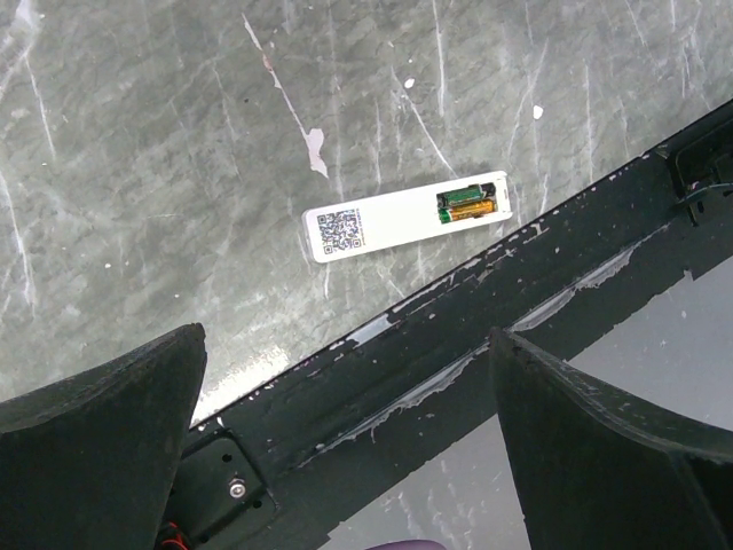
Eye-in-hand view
> Distance of the black mounting rail located at column 591, row 287 from the lens in centimeters? No need to be exact.
40 cm
> Let me know the depth of point column 386, row 344. In centimeters, please. No need to be exact.
36 cm
> Work out which of the remote control located at column 384, row 224 and point column 628, row 100 is closer to the camera.
the remote control located at column 384, row 224
> Find out if the batteries located at column 470, row 207 is farther than 58 cm from the camera
(yes/no)
no
> What distance separates point column 259, row 394 from the camera in centimeters? No need to be exact.
34 cm
> Need depth of point column 290, row 72 from the camera. In centimeters, please. No need to be exact.
32 cm
> Give me the direct distance from the remote control located at column 384, row 224 to the batteries located at column 470, row 207. In centimeters, please. No need to be exact.
7 cm
